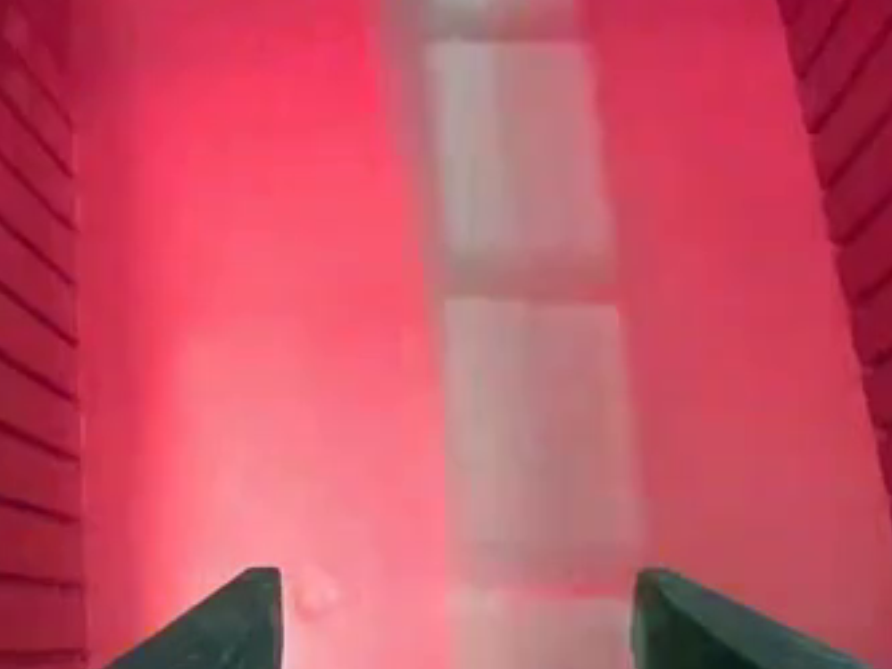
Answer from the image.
1. Under 0.25 m from my fingertips to the bin located at 108,375?
nope
